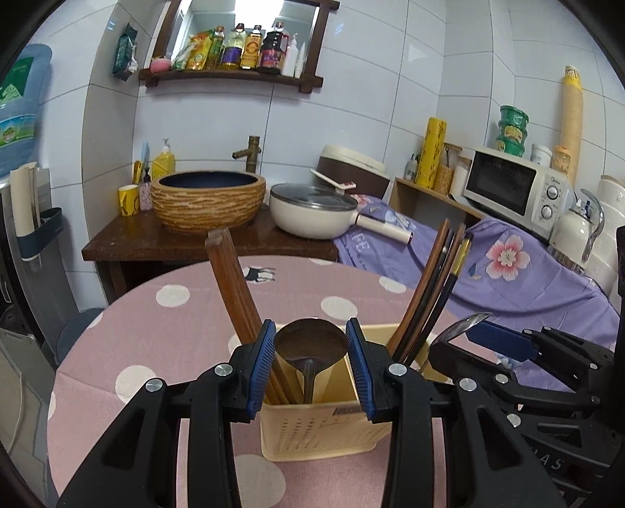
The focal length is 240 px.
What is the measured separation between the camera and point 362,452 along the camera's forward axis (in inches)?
8.34

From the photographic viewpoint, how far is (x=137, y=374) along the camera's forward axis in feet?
0.783

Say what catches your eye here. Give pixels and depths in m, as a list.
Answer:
- cream utensil holder [312,425]: 0.140 m
- spoon bowl [310,342]: 0.111 m

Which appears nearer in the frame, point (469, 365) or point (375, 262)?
point (469, 365)

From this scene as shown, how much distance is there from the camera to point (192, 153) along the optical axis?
0.839 m

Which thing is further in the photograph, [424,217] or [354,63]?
[424,217]

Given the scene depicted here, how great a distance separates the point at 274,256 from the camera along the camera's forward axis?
60.5cm

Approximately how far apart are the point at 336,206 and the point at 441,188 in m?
0.669

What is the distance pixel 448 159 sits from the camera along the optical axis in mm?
956

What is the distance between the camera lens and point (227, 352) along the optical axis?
32.0 centimetres

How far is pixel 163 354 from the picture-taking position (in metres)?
0.283

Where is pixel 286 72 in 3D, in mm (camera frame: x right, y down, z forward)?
(-100, -742, 713)

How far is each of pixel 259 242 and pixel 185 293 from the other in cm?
29.1

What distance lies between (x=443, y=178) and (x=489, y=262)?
53.8 centimetres

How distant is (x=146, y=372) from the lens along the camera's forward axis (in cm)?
24.7

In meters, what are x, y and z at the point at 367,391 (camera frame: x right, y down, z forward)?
(0.019, 0.044, 0.072)

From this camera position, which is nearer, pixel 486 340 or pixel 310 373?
pixel 310 373

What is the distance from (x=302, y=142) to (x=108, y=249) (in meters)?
0.863
